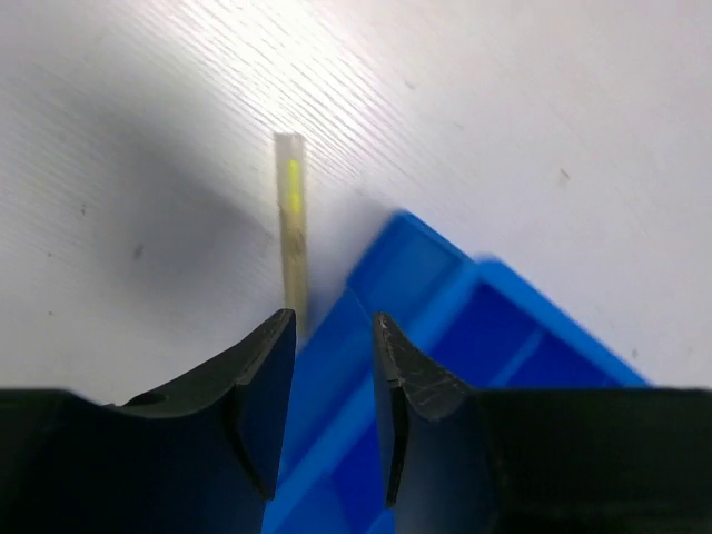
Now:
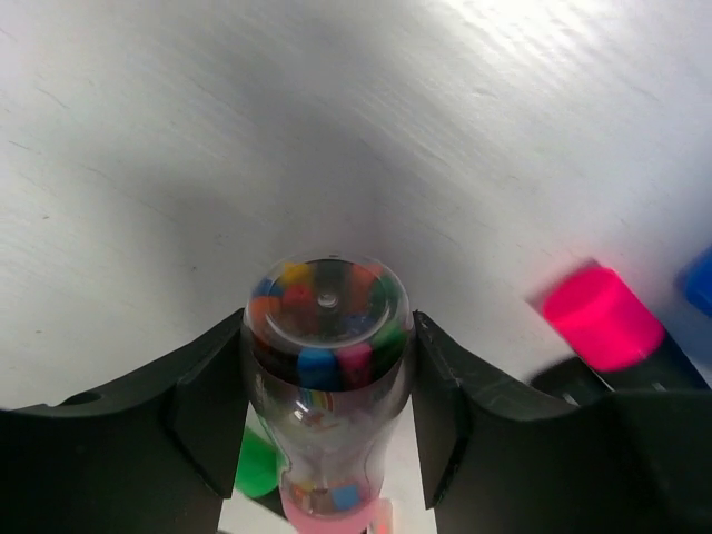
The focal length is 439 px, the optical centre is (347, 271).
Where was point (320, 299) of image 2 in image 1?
out of view
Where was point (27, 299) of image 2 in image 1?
out of view
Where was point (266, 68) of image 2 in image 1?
out of view
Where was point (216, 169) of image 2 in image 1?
out of view
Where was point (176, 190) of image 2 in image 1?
out of view
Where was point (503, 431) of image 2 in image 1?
on the gripper
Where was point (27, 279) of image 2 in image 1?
out of view
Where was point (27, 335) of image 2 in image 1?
out of view
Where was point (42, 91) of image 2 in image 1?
out of view
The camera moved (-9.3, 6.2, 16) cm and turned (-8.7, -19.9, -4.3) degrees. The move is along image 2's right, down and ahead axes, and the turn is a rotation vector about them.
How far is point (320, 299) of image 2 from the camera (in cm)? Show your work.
Same point in image 1: out of view, so can't triangulate
Depth by eye ≈ 12.0 cm
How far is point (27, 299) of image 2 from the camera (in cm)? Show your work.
Same point in image 1: out of view, so can't triangulate
Depth by eye ≈ 16.2 cm
